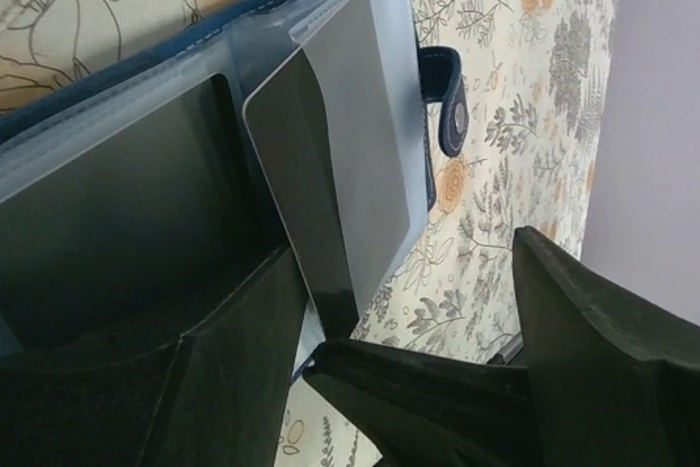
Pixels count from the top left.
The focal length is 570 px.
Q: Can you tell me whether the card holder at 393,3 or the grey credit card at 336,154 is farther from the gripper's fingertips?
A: card holder
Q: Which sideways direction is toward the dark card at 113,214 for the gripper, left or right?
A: left
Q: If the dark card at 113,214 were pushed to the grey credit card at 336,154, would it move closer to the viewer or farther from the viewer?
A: farther
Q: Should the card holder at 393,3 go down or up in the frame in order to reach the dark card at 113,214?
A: down
